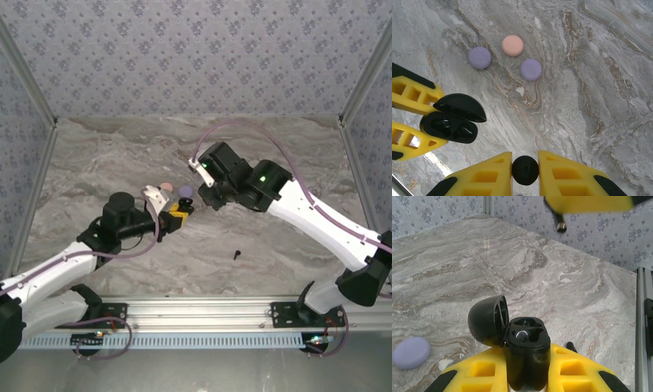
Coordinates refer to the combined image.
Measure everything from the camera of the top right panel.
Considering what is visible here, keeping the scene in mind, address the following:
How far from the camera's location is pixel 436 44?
1.178 ft

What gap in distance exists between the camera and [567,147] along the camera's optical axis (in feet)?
1.137

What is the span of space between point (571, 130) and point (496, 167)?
31.1 cm

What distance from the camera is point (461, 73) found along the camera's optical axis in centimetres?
35.3

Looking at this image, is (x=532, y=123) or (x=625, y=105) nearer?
(x=532, y=123)

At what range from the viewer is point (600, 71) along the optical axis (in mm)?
389

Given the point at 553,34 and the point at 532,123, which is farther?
the point at 553,34

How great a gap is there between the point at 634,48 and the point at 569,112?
25.0 centimetres

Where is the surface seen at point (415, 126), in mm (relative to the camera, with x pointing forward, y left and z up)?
(323, 217, -58)

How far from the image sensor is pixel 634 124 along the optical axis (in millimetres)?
373

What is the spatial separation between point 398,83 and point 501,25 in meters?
0.310

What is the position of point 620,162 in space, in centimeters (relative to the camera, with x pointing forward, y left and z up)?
(35.2, -22.1, -14.5)

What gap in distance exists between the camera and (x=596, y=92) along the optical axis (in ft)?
1.240

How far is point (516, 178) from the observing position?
0.277ft

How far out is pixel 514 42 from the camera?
14.13 inches

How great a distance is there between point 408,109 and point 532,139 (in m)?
0.249

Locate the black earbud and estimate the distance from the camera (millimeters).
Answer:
(524, 170), 85 millimeters

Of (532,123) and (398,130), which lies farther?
(532,123)
